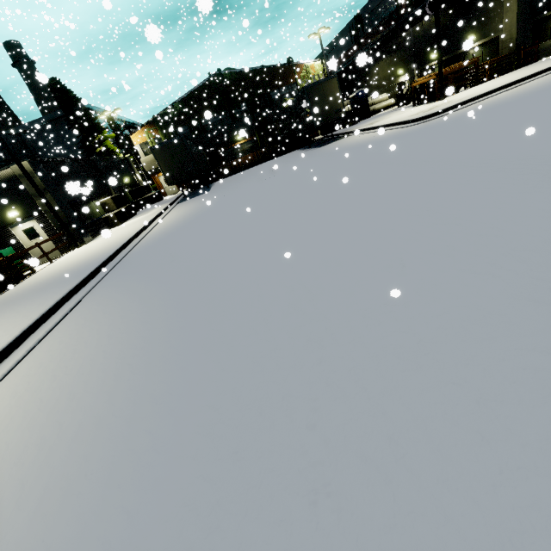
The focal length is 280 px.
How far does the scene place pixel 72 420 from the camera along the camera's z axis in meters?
3.13

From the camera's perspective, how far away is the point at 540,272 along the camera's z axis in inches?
104

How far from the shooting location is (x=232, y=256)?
619 centimetres

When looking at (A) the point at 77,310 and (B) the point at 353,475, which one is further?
(A) the point at 77,310

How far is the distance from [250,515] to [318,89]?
2403 cm

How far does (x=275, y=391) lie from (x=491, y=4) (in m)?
21.9

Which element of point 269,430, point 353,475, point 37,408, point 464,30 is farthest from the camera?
point 464,30

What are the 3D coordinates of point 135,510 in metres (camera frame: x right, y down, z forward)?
(-1.02, 1.71, 2.01)

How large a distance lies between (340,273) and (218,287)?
2.23 m

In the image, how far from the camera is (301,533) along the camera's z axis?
1.58 m

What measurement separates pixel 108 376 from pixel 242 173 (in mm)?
22605

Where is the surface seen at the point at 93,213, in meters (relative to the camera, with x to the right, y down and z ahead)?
(-12.66, -4.28, 19.16)

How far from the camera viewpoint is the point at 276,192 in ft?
36.8

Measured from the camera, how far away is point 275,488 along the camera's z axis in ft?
5.97

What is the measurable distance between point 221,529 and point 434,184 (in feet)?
21.3

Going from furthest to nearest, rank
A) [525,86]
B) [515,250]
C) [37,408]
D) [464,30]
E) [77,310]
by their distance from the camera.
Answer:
[464,30]
[525,86]
[77,310]
[37,408]
[515,250]

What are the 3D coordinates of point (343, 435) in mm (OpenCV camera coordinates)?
(485, 1146, 1977)

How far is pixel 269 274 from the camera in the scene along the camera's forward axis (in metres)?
4.70

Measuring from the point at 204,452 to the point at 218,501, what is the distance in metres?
0.42

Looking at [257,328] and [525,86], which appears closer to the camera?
[257,328]

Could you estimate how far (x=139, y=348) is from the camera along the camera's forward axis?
405 cm

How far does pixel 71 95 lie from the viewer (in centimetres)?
2888

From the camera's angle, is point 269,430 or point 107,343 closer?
point 269,430
